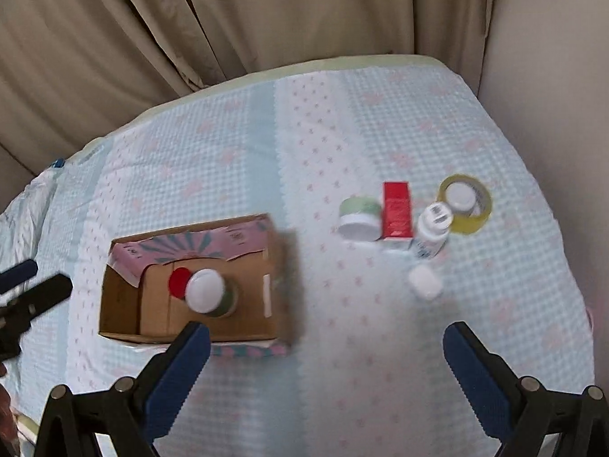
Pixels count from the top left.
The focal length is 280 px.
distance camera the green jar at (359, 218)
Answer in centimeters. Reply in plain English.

The green jar at (359, 218) has a depth from the camera of 38.6 cm.

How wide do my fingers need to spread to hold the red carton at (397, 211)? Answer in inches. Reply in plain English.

To fit around the red carton at (397, 211), the fingers should spread 1.7 in.

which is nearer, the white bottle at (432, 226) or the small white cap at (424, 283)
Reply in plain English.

The white bottle at (432, 226) and the small white cap at (424, 283) differ in depth, and the closer of them is the white bottle.

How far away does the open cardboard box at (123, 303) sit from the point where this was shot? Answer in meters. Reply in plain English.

From where the picture was taken, the open cardboard box at (123, 303) is about 0.389 m away.

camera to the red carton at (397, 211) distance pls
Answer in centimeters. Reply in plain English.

Along the camera's viewing axis, the red carton at (397, 211) is 40.7 cm out.

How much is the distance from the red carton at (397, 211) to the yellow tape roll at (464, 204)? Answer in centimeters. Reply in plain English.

The actual distance between the red carton at (397, 211) and the yellow tape roll at (464, 204) is close to 11.1 cm.

